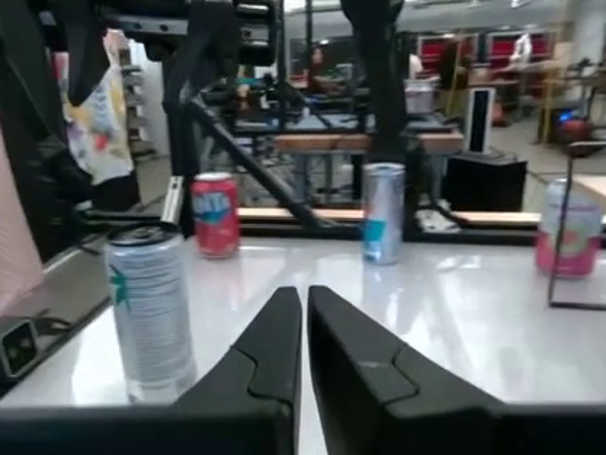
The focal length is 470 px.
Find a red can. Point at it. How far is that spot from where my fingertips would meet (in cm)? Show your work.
Where the fingertips would meet: at (302, 314), depth ≈ 10.9 cm
Red can: at (215, 198), depth ≈ 67.7 cm
Ahead = object depth - fingertip depth = 67.7 - 10.9 = 56.8 cm
Right of the fingertips ≈ -7.0 cm
Down from the fingertips ≈ -6.9 cm
Straight-line distance = sqrt(ahead^2 + right^2 + down^2) = sqrt(56.8^2 + (-7.0)^2 + (-6.9)^2) = 57.6 cm
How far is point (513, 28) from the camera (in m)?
4.21
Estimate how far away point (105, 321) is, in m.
0.54
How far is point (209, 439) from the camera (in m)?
0.04
